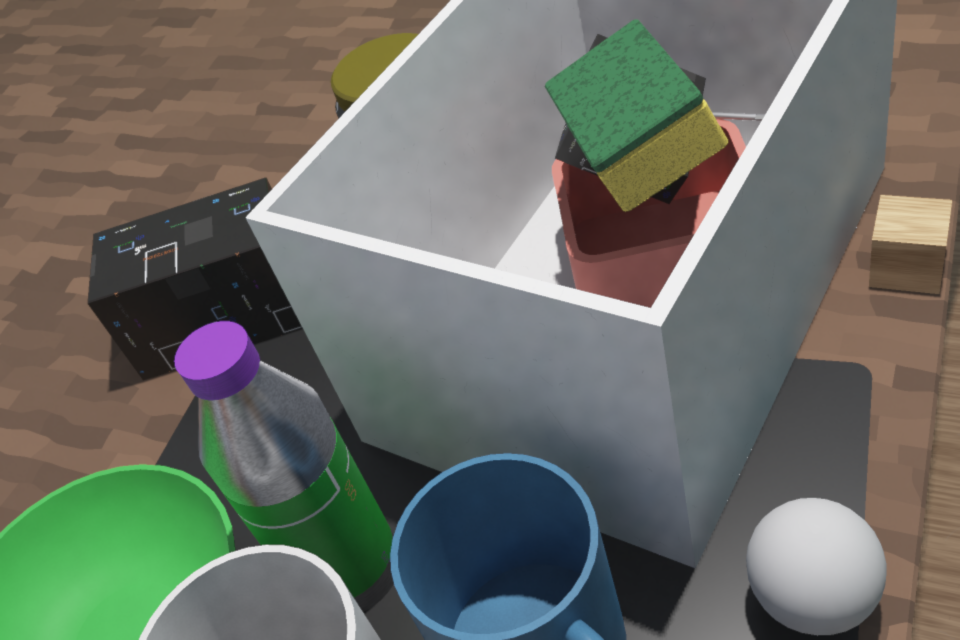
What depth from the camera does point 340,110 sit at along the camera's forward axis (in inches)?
24.97

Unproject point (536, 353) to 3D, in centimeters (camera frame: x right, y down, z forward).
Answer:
(2.3, 1.4, 40.9)

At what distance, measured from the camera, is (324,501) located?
439 millimetres

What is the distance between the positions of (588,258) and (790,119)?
0.489 ft

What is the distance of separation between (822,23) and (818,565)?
237 millimetres

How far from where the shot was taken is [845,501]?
18.93 inches

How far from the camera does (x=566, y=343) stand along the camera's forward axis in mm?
393

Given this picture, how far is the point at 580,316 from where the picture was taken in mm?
375

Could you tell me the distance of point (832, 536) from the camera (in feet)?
1.344

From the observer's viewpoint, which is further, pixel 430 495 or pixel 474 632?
pixel 474 632

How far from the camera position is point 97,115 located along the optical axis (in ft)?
2.938

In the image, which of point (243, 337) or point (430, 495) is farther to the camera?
point (430, 495)

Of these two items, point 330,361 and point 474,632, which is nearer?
point 474,632

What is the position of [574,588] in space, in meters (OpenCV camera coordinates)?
(0.035, 0.101, 0.380)

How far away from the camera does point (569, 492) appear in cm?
41.9

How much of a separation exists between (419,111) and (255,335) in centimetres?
19.6

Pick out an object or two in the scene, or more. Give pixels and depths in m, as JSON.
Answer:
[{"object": "ball", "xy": [816, 566], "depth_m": 0.406}, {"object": "bottle", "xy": [284, 460], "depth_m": 0.414}]

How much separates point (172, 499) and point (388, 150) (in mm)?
215
